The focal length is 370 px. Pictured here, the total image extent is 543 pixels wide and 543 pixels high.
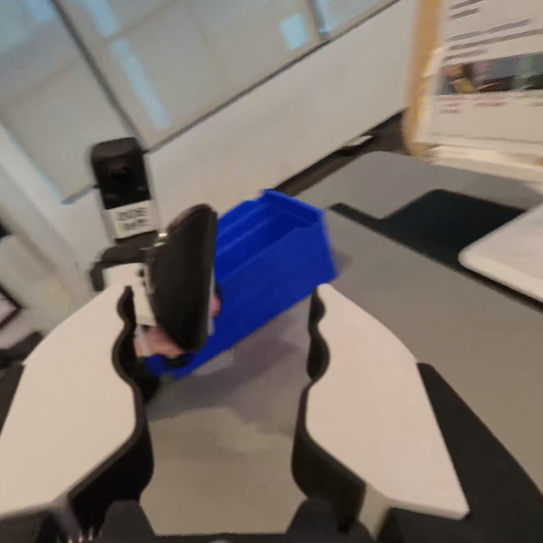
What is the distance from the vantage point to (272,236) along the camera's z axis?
0.689m

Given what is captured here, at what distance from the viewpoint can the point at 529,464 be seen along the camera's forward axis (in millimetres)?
272

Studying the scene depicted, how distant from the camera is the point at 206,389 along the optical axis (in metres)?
0.458

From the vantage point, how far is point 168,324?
3.96 inches

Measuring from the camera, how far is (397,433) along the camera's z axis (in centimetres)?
7.4

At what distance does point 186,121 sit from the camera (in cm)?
283.4

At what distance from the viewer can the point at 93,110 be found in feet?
8.464

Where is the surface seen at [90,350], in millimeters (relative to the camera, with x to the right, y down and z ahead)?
(-47, 21, 88)

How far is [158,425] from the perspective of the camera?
17.16 inches

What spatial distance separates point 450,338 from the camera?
0.384 m
